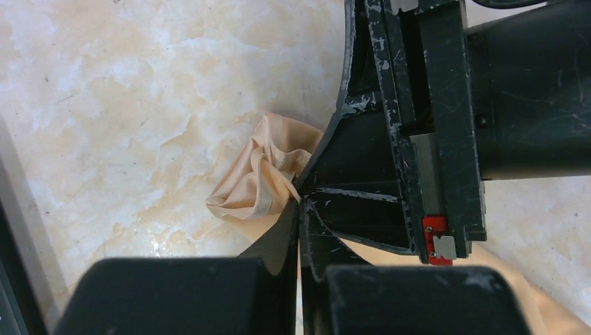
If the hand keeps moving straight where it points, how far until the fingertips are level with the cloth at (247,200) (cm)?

about 0.7 centimetres

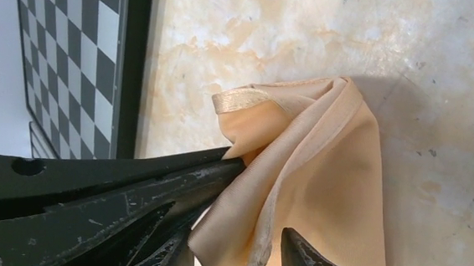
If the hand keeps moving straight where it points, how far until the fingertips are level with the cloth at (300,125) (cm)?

about 2.2 centimetres

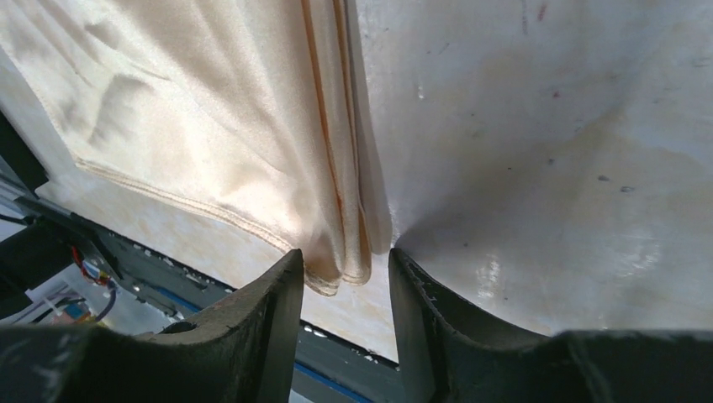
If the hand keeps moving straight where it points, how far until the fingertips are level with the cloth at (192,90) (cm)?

about 5.1 centimetres

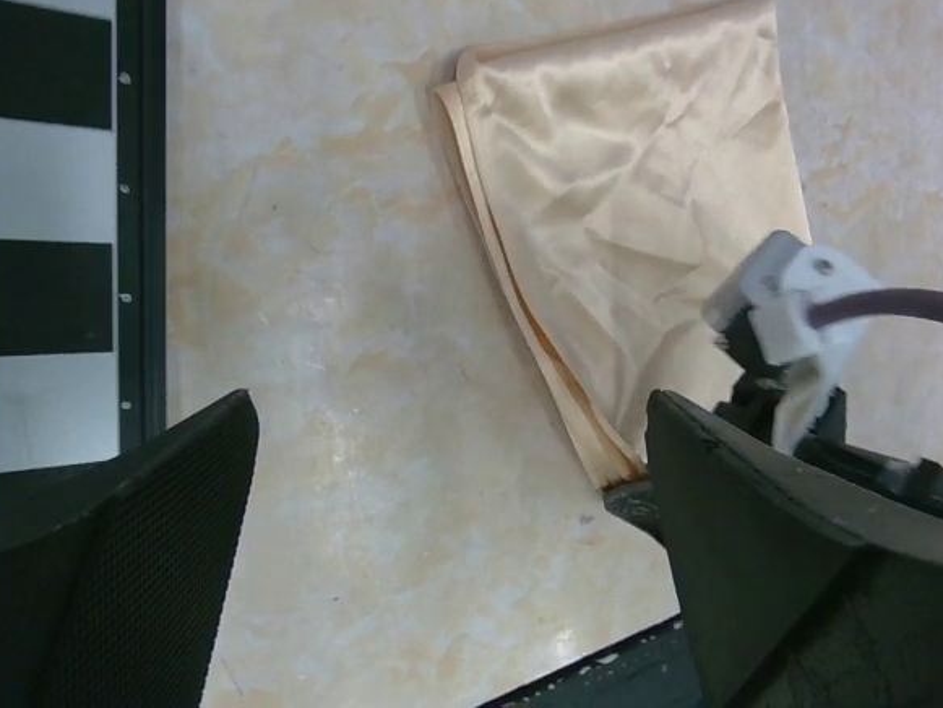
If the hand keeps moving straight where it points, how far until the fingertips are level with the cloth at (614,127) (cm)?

about 23.6 centimetres

